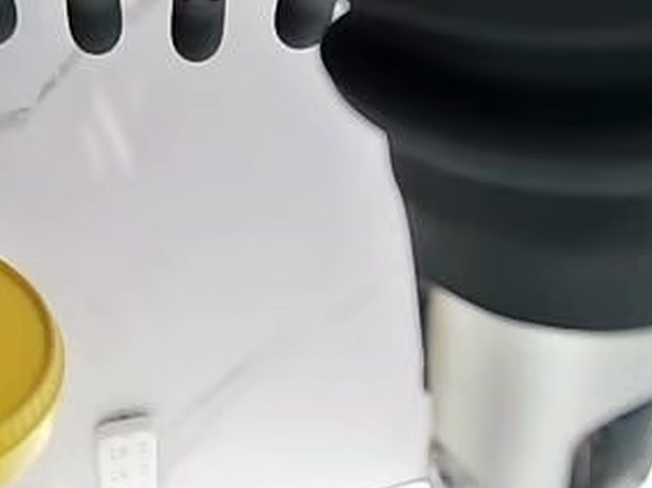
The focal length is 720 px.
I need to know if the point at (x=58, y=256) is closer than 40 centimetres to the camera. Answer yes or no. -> No.
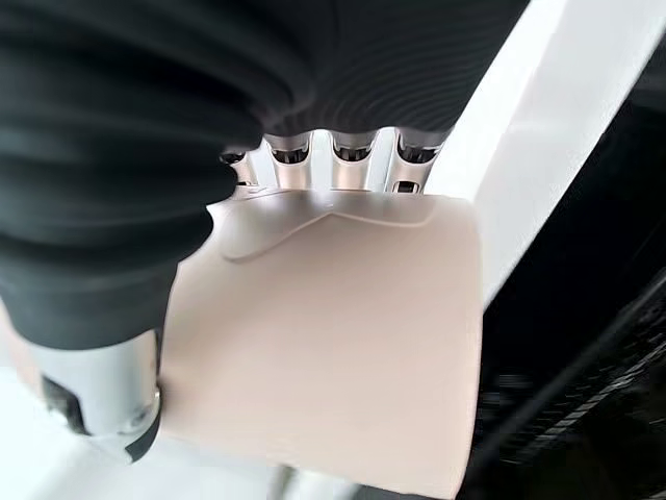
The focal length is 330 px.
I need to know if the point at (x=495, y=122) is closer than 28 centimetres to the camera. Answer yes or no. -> Yes.
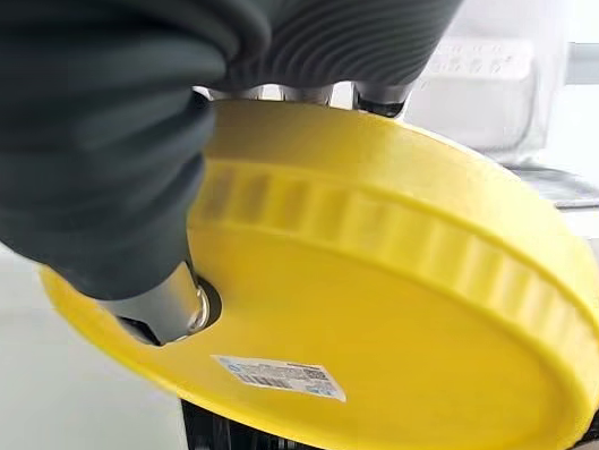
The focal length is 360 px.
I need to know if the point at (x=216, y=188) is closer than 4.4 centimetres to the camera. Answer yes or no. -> No.
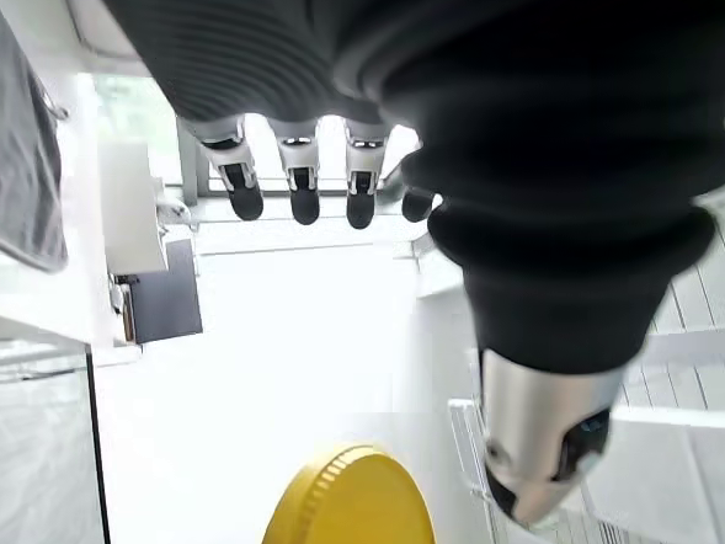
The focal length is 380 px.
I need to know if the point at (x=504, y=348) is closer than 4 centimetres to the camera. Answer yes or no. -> No.
